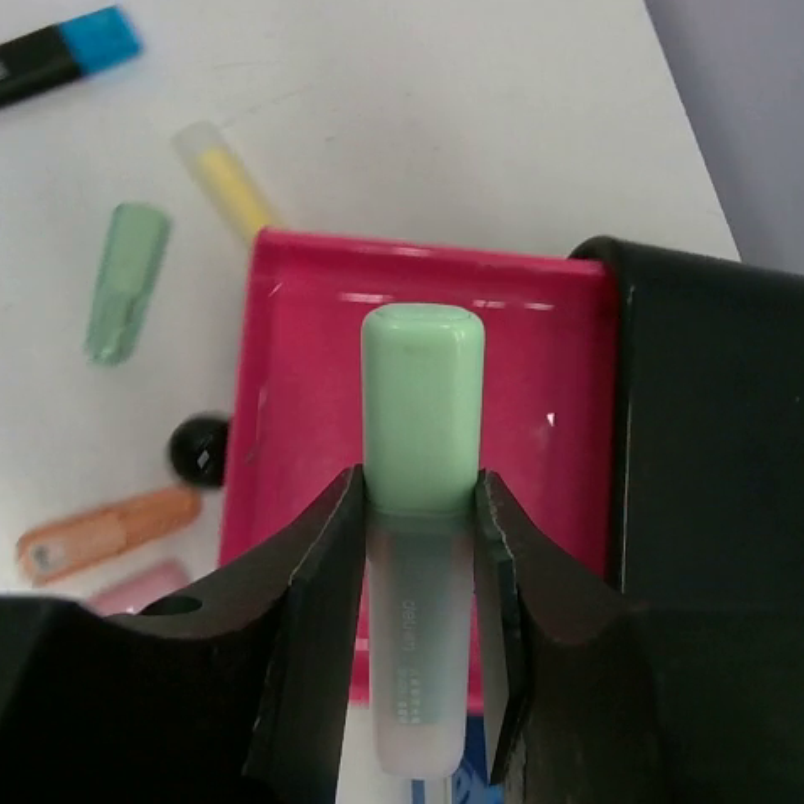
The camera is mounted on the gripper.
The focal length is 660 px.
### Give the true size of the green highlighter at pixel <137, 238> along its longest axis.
Approximately 8.7 centimetres.

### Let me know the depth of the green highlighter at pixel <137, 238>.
Approximately 34.7 centimetres.

